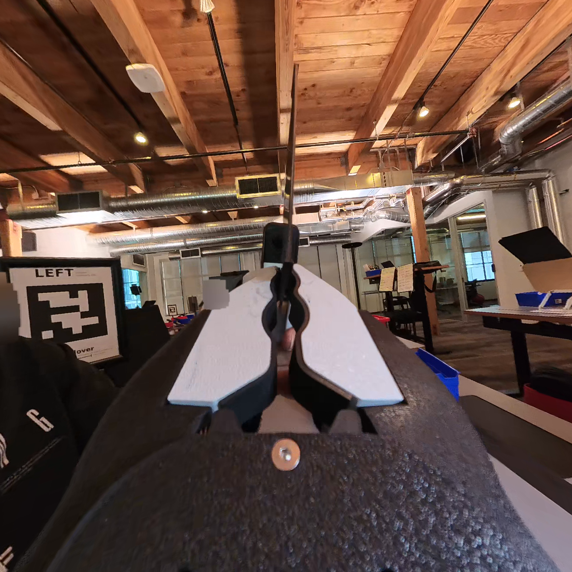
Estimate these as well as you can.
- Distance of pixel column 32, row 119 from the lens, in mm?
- 2797 mm
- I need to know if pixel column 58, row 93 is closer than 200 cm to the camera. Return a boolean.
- false
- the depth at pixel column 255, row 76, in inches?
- 104.1 in
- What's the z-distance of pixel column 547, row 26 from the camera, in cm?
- 222.0 cm
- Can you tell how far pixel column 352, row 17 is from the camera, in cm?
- 218.4 cm
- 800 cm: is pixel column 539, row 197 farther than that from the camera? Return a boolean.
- false
